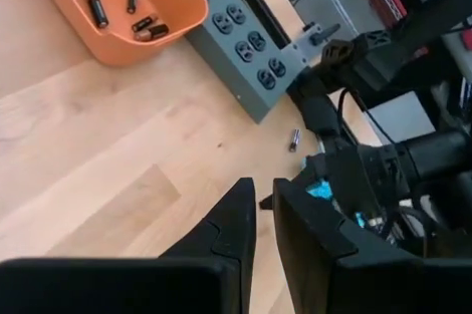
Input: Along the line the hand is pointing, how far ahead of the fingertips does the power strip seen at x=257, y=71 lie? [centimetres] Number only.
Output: 39.0
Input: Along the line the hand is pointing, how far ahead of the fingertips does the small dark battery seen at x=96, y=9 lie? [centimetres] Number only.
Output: 31.2
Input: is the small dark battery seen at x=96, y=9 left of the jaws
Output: yes
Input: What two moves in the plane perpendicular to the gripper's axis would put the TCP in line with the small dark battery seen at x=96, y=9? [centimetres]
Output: 17.1 to the left; 6.6 up
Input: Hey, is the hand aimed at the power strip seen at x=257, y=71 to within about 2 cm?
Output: no
